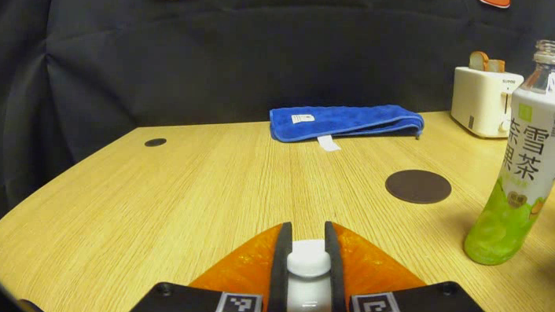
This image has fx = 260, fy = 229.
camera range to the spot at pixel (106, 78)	57.3 centimeters
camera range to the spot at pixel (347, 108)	61.5 centimeters
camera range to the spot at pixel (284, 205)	33.9 centimeters
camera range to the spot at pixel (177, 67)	58.2 centimeters
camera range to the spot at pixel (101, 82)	57.2 centimeters
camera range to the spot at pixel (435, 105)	57.9 centimeters
